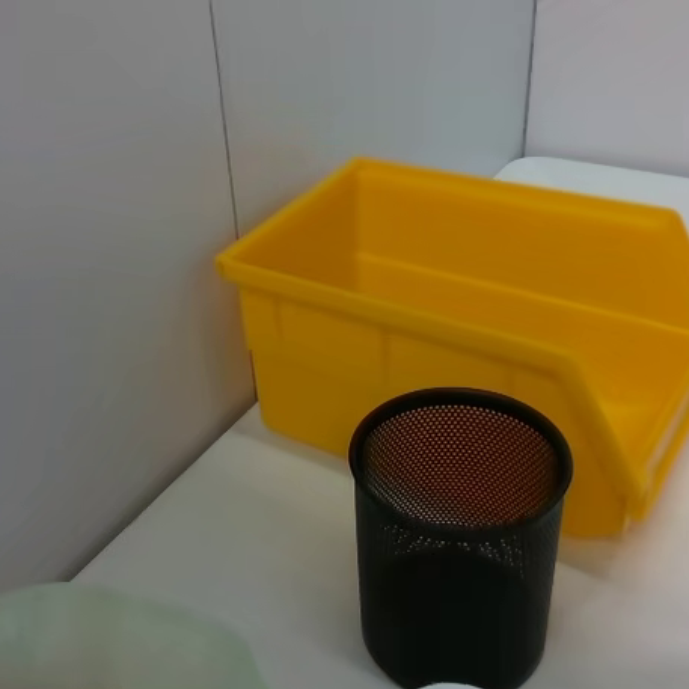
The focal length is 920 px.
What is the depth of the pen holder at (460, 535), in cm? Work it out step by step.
True size: about 7.4 cm
Edge pixels: (357, 533), (557, 546)
Size in the image = sqrt((557 - 357)^2 + (546 - 533)^2) = 200 px
Depth = focal length * true size / size in the image = 920 * 7.4 / 200 = 34.0 cm
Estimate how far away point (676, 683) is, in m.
0.376
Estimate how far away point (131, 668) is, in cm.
36.5
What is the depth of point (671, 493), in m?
0.462
